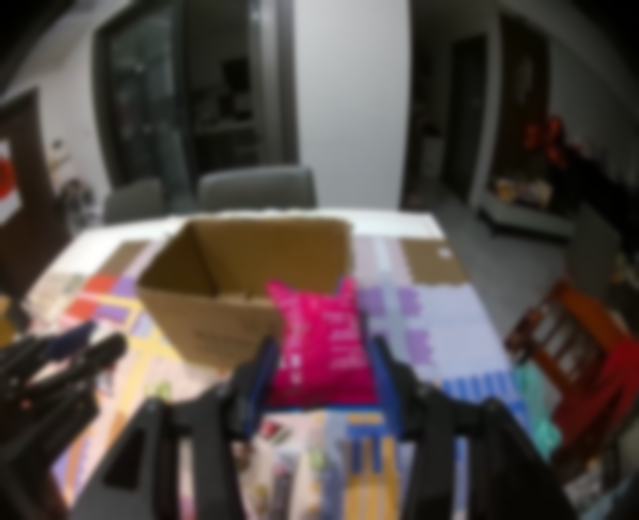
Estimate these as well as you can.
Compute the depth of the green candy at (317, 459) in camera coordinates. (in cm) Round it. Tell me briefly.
The green candy at (317, 459) sits about 21 cm away.
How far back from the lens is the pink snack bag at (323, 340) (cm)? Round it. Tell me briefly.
Close to 10 cm.
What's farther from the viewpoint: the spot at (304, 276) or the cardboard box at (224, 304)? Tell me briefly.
I think the spot at (304, 276).
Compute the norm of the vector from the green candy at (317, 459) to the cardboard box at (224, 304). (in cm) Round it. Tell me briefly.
Best guess: 19 cm.
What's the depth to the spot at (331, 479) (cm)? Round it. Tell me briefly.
Roughly 20 cm.
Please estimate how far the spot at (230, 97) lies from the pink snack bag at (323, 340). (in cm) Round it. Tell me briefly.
Looks like 403 cm.
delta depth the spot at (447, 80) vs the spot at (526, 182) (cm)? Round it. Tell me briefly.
Depth difference is 49 cm.
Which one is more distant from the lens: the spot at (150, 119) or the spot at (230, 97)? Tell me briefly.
I'd go with the spot at (230, 97).
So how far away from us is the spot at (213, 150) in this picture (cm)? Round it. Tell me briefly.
I'd estimate 297 cm.
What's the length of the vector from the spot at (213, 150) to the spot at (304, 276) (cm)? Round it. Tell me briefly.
About 353 cm, straight-line.
